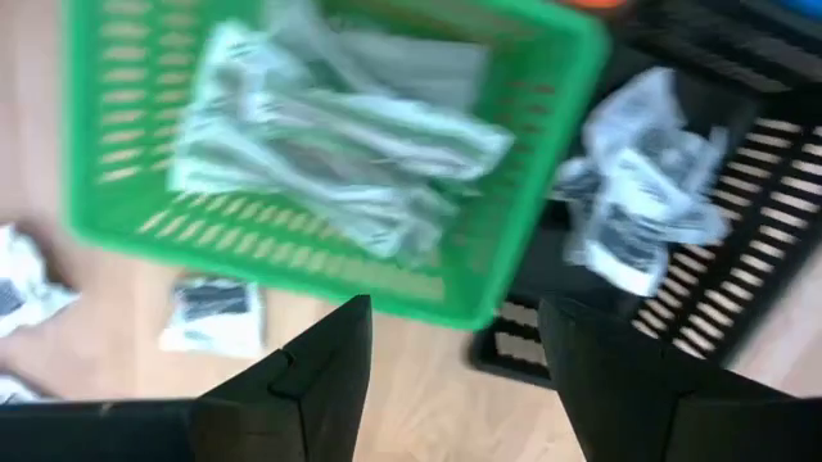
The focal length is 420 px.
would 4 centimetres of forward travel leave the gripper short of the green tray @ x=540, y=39 Yep
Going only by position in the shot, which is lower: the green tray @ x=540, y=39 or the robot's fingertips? The robot's fingertips
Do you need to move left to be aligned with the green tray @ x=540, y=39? Nope
